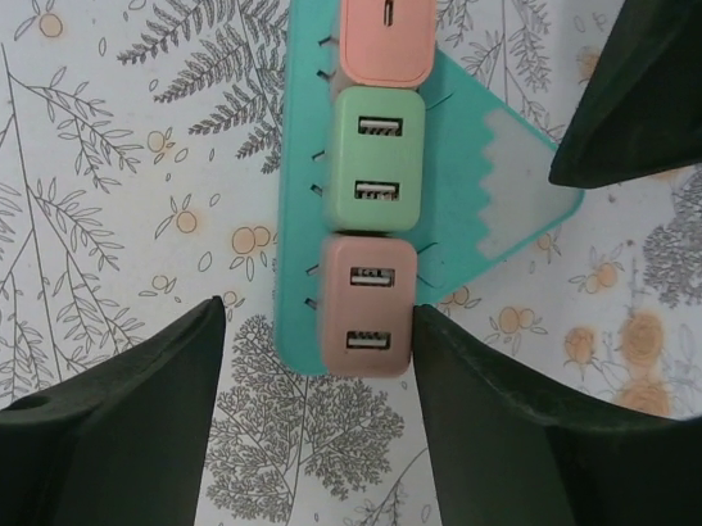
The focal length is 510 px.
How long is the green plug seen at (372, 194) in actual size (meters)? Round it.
About 0.04 meters

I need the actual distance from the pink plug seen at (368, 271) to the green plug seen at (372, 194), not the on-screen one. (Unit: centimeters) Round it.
About 2 centimeters

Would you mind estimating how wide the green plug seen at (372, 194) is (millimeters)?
About 27 millimeters

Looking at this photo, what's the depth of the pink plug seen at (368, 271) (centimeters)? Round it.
About 15 centimeters

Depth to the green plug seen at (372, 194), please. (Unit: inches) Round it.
About 6 inches

